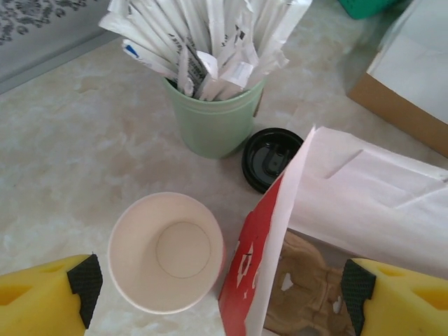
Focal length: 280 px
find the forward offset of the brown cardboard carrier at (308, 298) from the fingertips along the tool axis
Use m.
0.152 m
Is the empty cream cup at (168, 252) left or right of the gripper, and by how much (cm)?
5.9 cm to the left
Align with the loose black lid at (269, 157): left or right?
Right
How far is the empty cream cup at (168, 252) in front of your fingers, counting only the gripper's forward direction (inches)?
6.5 in
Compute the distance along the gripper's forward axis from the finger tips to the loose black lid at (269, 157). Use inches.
10.7 in
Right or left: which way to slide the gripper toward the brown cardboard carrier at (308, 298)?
Right
